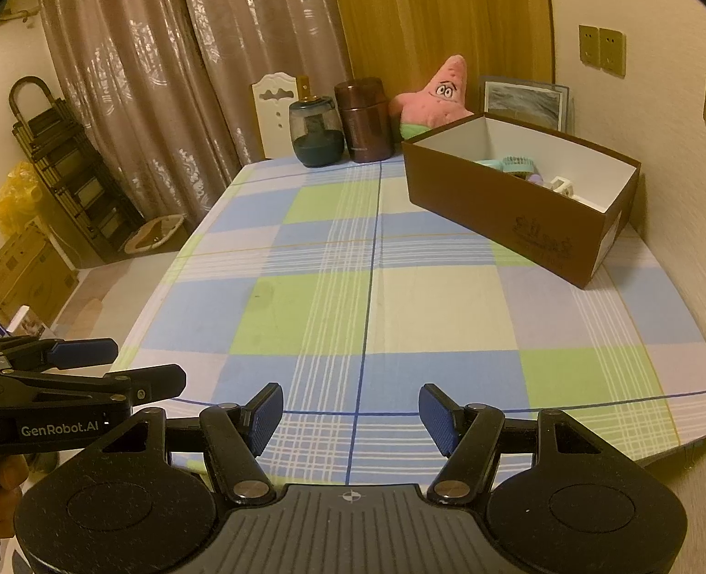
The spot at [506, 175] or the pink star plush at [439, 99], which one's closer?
The nearer one is the spot at [506, 175].
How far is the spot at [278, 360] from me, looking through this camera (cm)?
It's roughly 39.4 cm from the lens.
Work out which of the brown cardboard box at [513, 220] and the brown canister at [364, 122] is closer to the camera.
The closer one is the brown cardboard box.
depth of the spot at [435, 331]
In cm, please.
Around 38.6 cm.
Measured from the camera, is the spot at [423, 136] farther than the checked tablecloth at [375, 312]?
yes
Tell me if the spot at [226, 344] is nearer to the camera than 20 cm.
no
